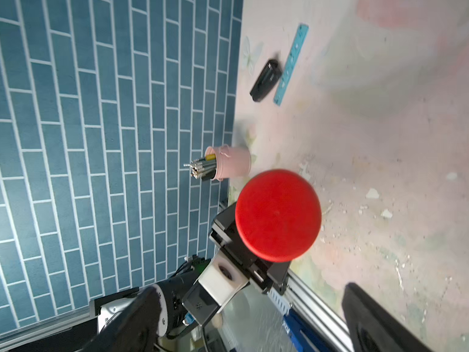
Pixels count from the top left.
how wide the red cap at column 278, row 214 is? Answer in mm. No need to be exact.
61 millimetres.
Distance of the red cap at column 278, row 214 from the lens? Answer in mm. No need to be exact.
145 millimetres.
